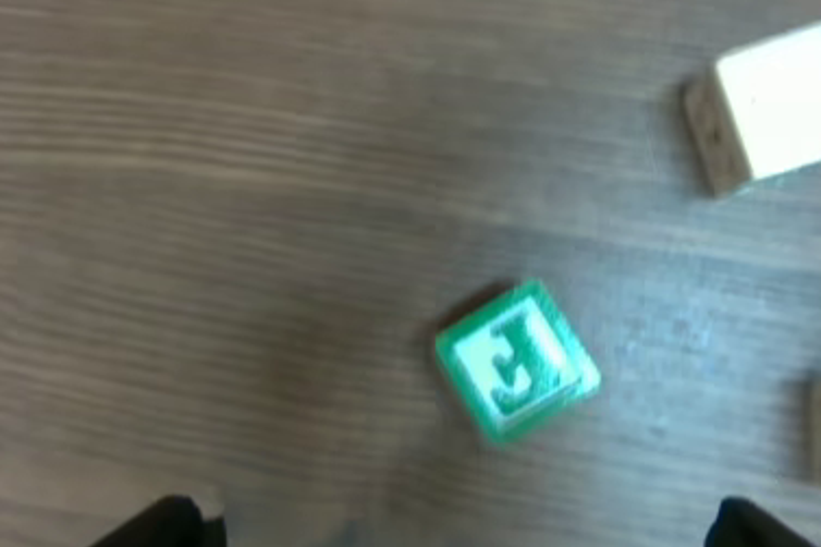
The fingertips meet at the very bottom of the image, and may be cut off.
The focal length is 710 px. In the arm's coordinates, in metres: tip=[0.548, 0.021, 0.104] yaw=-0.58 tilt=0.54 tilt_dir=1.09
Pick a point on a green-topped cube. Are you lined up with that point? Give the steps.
Green-topped cube: at (519, 369)
Where the gripper would land: (454, 438)
Offset right in the picture ≈ 0.016 m
Offset up in the picture ≈ 0.021 m
Picture right, in the arm's axes = (cos(yaw), sin(yaw)) = (cos(-0.58), sin(-0.58)) = (0.836, -0.548)
Picture up, in the arm's axes = (-sin(yaw), cos(yaw)) = (0.548, 0.836)
Move = offset right * picture right + offset up * picture up = 0.016 * (0.836, -0.548) + 0.021 * (0.548, 0.836) = (0.025, 0.009) m
Target = tip + move = (0.548, 0.021) + (0.025, 0.009) = (0.573, 0.030) m
Length of the move = sqrt(0.025^2 + 0.009^2) = 0.027 m
Lined up (within 0.02 m)? 0.027 >= 0.02, so no
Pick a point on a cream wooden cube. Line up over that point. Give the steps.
Cream wooden cube: at (776, 112)
Where the gripper would land: (454, 438)
Offset right in the picture ≈ 0.077 m
Offset up in the picture ≈ 0.083 m
Picture right, in the arm's axes = (cos(yaw), sin(yaw)) = (cos(-0.58), sin(-0.58)) = (0.836, -0.548)
Picture up, in the arm's axes = (-sin(yaw), cos(yaw)) = (0.548, 0.836)
Move = offset right * picture right + offset up * picture up = 0.077 * (0.836, -0.548) + 0.083 * (0.548, 0.836) = (0.110, 0.027) m
Target = tip + move = (0.548, 0.021) + (0.110, 0.027) = (0.658, 0.048) m
Length of the move = sqrt(0.110^2 + 0.027^2) = 0.113 m
Lined up before the move (within 0.02 m)? 0.113 >= 0.02, so no
